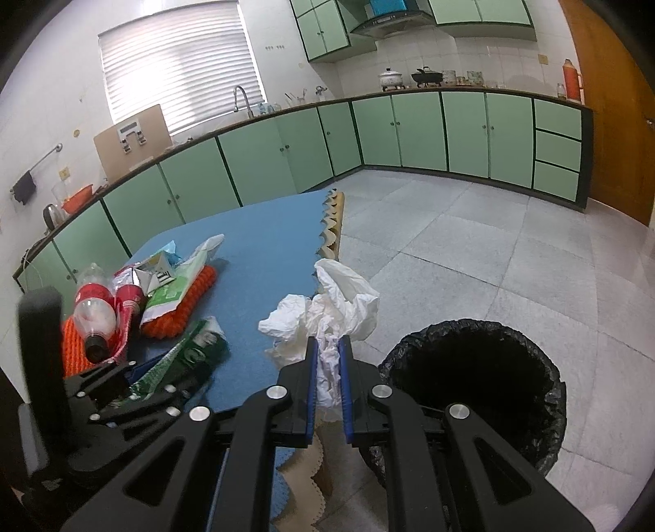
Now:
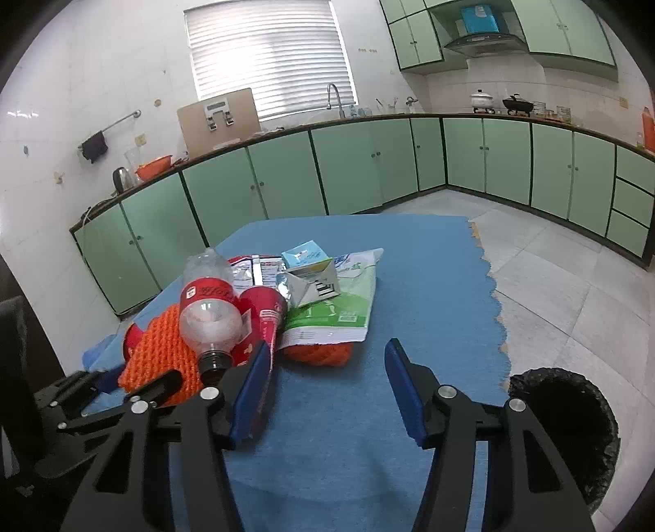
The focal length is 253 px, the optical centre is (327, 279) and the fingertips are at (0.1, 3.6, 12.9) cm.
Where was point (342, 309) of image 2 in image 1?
[171, 289]
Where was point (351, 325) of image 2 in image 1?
[172, 300]
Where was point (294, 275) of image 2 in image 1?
[140, 269]
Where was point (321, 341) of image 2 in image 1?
[155, 316]
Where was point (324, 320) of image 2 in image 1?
[159, 300]
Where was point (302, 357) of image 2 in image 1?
[151, 332]
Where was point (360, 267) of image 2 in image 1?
[197, 254]
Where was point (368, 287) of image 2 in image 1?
[193, 268]
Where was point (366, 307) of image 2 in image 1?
[185, 284]
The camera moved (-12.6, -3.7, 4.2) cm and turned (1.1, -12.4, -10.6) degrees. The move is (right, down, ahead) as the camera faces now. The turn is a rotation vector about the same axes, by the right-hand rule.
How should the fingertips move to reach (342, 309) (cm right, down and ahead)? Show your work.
In image 1: (171, 289)
Lens distortion: too large to triangulate
Depth ~ 22.1 cm
Right of the camera = (x - centre x) * depth / focal length = (342 - 327) * 22.1 / 253 = 1.3 cm
Down from the camera = (y - centre y) * depth / focal length = (309 - 279) * 22.1 / 253 = 2.6 cm
Offset = (right, down, depth) - fingertips = (1.3, 2.6, 22.1) - (0.1, 3.6, 12.9) = (1.2, -1.0, 9.2) cm
Between the fingers? no
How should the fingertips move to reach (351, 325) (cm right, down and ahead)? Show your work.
In image 1: (172, 300)
Lens distortion: too large to triangulate
Depth ~ 20.3 cm
Right of the camera = (x - centre x) * depth / focal length = (351 - 327) * 20.3 / 253 = 1.9 cm
Down from the camera = (y - centre y) * depth / focal length = (325 - 279) * 20.3 / 253 = 3.7 cm
Offset = (right, down, depth) - fingertips = (1.9, 3.7, 20.3) - (0.1, 3.6, 12.9) = (1.8, 0.1, 7.4) cm
Between the fingers? no
